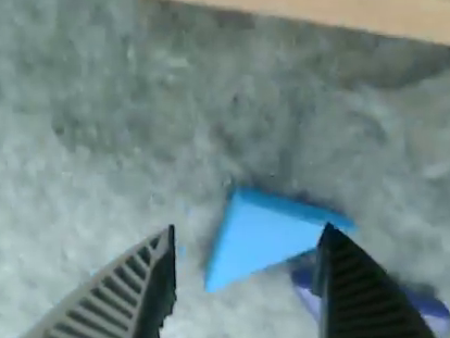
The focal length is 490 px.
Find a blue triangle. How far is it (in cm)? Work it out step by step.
Position in the image: (266, 228)
Opposite edges: (250, 189), (282, 262)
Apparent span = √((282 − 250)² + (262 − 189)²) = 80 px
Physical span ≈ 2.4 cm
Distance from the camera = focal length × physical span ÷ apparent span = 490 × 2.4 ÷ 80 = 14.7 cm
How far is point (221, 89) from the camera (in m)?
0.131
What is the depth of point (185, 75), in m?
0.131
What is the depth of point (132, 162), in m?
0.142
